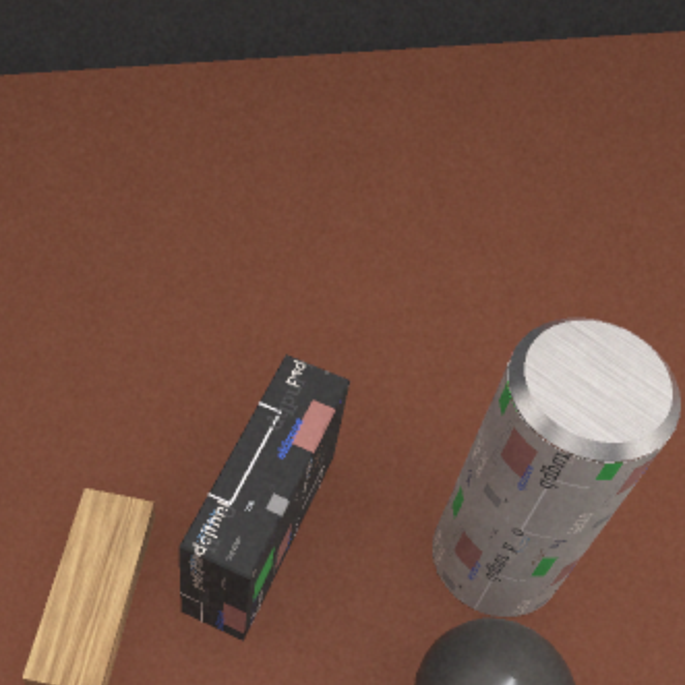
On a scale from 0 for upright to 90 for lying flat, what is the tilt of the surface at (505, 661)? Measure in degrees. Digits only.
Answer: 79
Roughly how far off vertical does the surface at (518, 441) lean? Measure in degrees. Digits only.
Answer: 0
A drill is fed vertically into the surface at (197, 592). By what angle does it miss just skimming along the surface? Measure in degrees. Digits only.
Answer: 0
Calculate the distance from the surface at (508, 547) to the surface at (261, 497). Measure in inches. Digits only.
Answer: 3.5
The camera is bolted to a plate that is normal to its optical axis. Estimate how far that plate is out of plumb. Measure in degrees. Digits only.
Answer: 53
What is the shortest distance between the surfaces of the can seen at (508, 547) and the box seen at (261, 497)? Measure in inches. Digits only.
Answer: 2.0
